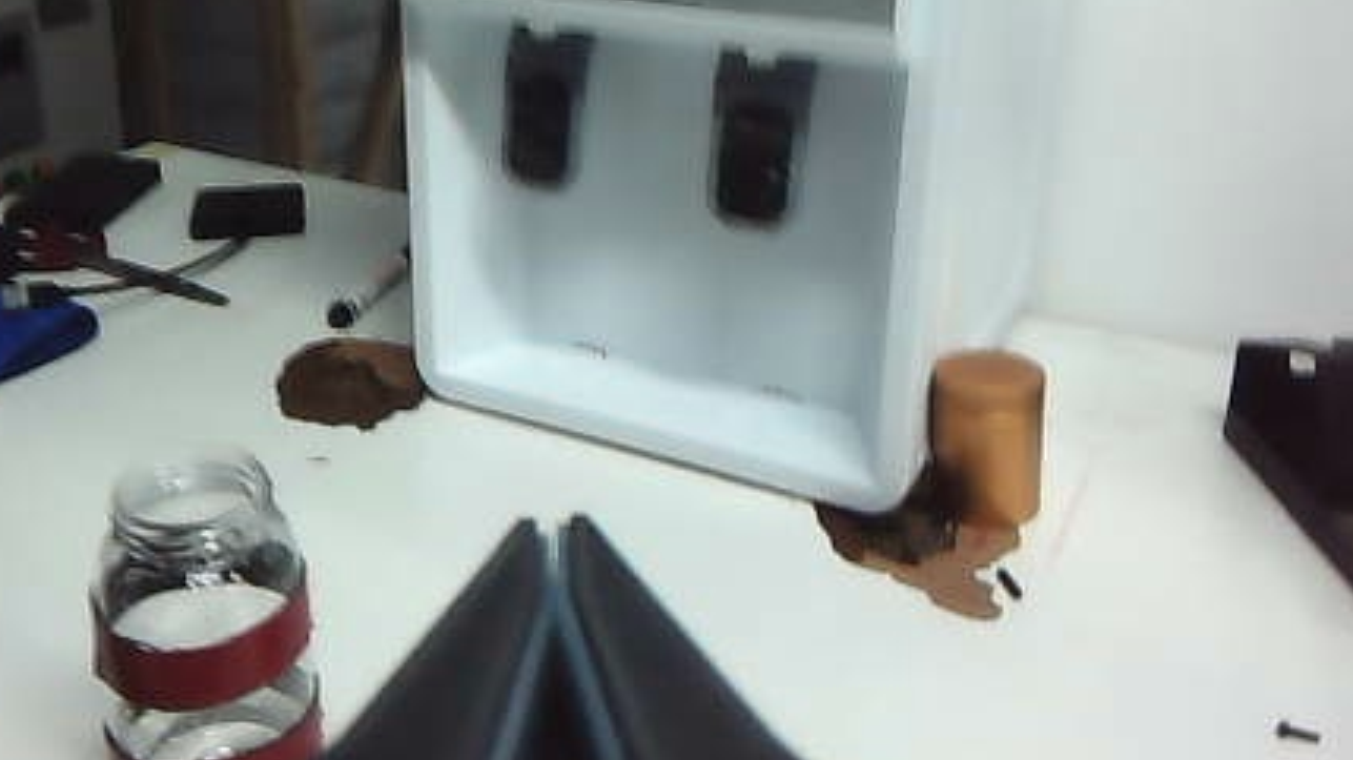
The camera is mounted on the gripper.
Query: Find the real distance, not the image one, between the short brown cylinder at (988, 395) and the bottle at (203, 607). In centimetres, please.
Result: 34.8 cm
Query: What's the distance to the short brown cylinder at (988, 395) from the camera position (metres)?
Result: 0.605 m
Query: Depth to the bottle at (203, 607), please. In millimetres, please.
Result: 409 mm
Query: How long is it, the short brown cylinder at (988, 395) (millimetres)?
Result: 74 mm
